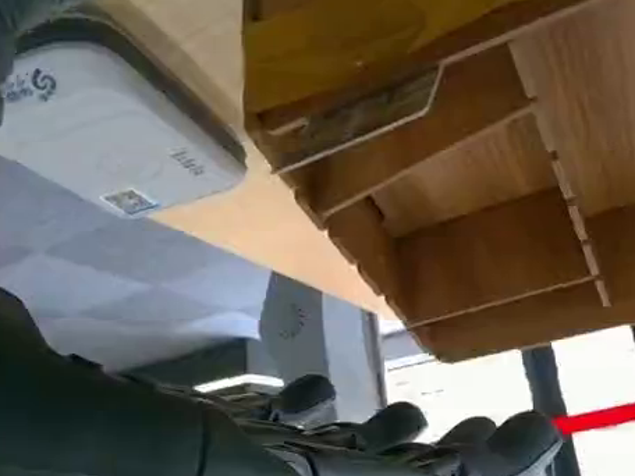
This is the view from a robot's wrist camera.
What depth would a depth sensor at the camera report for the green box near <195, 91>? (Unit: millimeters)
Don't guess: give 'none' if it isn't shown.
none
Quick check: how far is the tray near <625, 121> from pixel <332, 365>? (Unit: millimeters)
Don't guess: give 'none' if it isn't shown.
approx 1236 millimeters
